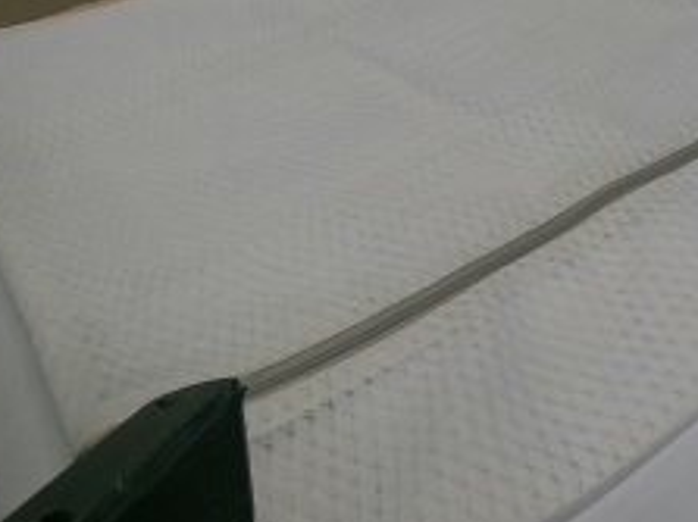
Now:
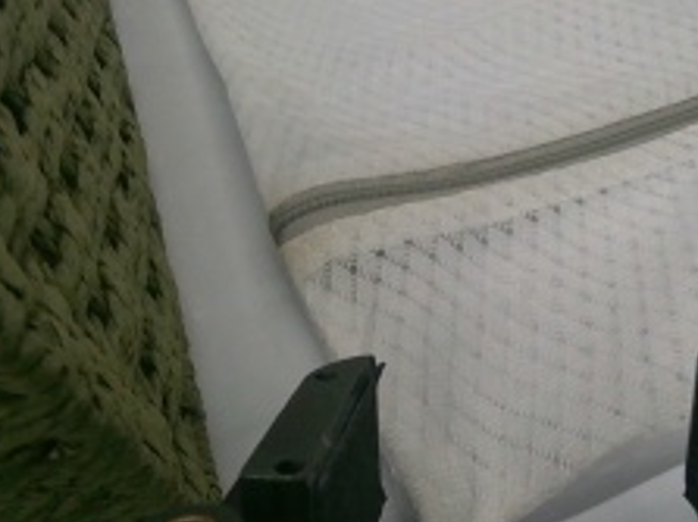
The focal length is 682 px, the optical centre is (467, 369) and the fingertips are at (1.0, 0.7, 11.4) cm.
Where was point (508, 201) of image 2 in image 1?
[287, 405]
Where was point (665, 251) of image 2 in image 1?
[419, 429]
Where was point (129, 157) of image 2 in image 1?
out of view
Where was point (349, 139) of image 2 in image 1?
[145, 368]
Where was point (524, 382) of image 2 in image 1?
out of view
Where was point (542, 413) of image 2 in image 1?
out of view
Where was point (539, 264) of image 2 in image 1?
[317, 458]
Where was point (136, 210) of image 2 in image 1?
out of view
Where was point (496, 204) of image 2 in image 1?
[277, 410]
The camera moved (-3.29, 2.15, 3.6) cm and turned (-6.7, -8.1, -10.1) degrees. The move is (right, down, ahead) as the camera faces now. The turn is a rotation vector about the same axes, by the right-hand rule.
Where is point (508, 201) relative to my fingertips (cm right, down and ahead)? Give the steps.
In image 1: (287, 405)
Lens distortion: small
With the camera's turn undone = (287, 405) rotated by (6.7, 8.1, 10.1) degrees = (390, 303)
Parallax in x = 390 - 508 = -118 px
Pixels from centre = 390 - 467 = -77 px
Depth = (focal length * move right - pixels from centre * move ahead) / parallax = (682 * (-3.29) - (-77) * 3.6) / (-118) = (-2243.78 - (-277.2)) / (-118) = -1966.58 / (-118) = 16.7 cm
Right of the camera = (x - centre x) * depth / focal length = (508 - 467) * 16.7 / 682 = 1.0 cm
Down from the camera = (y - centre y) * depth / focal length = (201 - 369) * 16.7 / 682 = -4.1 cm
From the fingertips = (right, down, depth) - fingertips = (1.0, -4.1, 16.7) - (1.0, 0.7, 11.4) = (0.0, -4.8, 5.3) cm
Is that point where the fingertips would close? no
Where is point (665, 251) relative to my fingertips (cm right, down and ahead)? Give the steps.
In image 1: (419, 429)
Lens distortion: small
With the camera's turn undone = (419, 429) rotated by (6.7, 8.1, 10.1) degrees = (512, 349)
Parallax in x = 512 - 665 = -153 px
Pixels from centre = 512 - 467 = 45 px
Depth = (focal length * move right - pixels from centre * move ahead) / parallax = (682 * (-3.29) - 45 * 3.6) / (-153) = (-2243.78 - 162) / (-153) = -2405.78 / (-153) = 15.7 cm
Right of the camera = (x - centre x) * depth / focal length = (665 - 467) * 15.7 / 682 = 4.6 cm
Down from the camera = (y - centre y) * depth / focal length = (251 - 369) * 15.7 / 682 = -2.7 cm
From the fingertips = (right, down, depth) - fingertips = (4.6, -2.7, 15.7) - (1.0, 0.7, 11.4) = (3.6, -3.4, 4.3) cm
Is that point where the fingertips would close? no
